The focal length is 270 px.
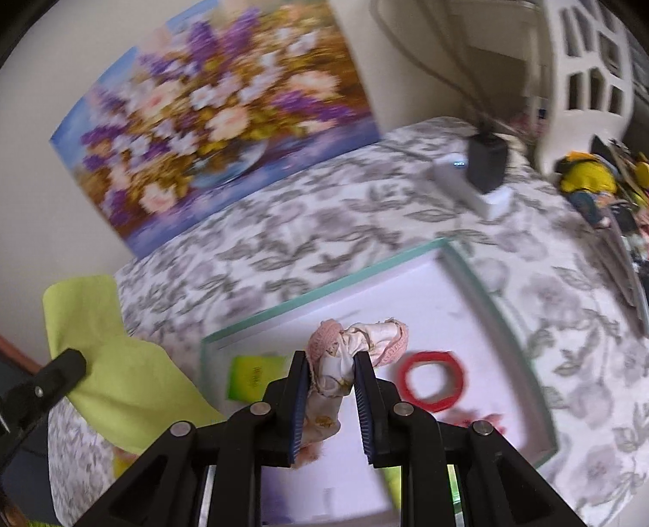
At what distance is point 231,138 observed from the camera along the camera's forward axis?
402mm

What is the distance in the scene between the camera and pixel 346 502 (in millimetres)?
149

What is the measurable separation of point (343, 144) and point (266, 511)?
21.04 inches

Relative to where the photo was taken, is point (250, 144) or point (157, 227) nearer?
point (250, 144)

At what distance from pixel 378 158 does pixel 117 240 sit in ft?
2.067

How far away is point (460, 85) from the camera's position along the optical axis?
0.437 m

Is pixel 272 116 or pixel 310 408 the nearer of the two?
pixel 310 408

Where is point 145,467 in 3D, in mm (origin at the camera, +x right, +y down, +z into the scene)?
(-48, 52, 42)

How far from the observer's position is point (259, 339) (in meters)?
0.273

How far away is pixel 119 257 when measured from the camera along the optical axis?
54.1 cm

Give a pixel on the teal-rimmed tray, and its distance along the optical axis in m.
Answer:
(458, 301), 0.228 m

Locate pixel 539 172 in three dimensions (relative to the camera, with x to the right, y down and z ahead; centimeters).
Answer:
(33.3, -15.3, 29.5)

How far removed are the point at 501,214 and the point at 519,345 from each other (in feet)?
0.596

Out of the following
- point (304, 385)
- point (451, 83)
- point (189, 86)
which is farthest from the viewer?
point (451, 83)

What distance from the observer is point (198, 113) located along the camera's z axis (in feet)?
1.177

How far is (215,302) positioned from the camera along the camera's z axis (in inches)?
13.13

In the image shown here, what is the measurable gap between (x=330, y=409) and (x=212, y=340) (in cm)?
20.8

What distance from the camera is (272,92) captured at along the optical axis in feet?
1.198
